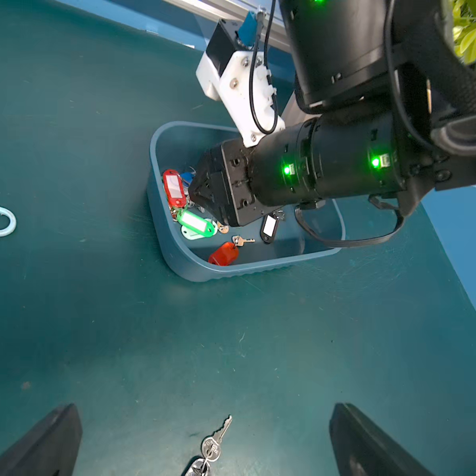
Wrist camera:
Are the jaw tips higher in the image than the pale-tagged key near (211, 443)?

Yes.

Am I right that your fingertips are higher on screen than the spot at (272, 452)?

Yes.

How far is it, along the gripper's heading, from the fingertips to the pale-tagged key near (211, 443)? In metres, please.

0.081 m.

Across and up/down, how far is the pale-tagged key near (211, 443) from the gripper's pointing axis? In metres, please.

Right 0.005 m / down 0.165 m.

